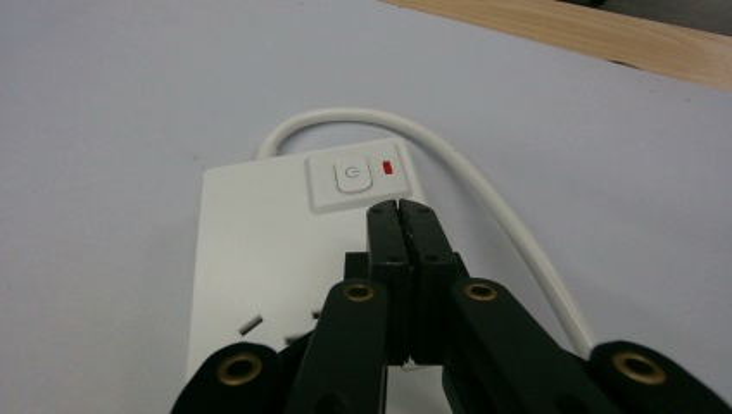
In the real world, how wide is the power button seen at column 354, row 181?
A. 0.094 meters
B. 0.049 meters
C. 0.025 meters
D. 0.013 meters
D
